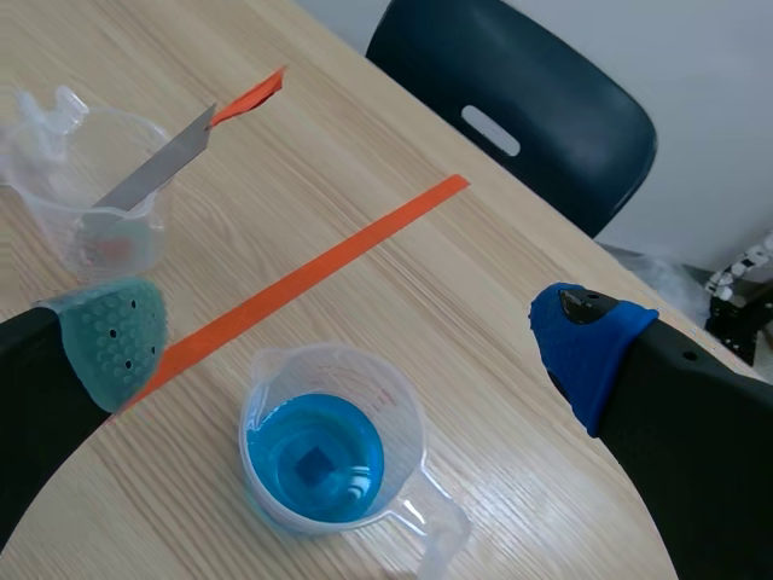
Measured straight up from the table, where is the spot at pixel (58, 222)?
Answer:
7.7 cm
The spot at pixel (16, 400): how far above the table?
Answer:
23.6 cm
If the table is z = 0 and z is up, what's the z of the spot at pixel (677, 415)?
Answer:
26.4 cm
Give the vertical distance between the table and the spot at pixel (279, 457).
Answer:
2.8 cm
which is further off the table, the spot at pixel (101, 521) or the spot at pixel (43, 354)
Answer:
the spot at pixel (43, 354)
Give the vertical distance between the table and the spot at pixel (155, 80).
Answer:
0.0 cm
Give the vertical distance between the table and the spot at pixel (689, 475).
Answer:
26.0 cm
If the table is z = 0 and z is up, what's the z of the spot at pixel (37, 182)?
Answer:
6.8 cm
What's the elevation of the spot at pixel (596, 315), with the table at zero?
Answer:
25.6 cm
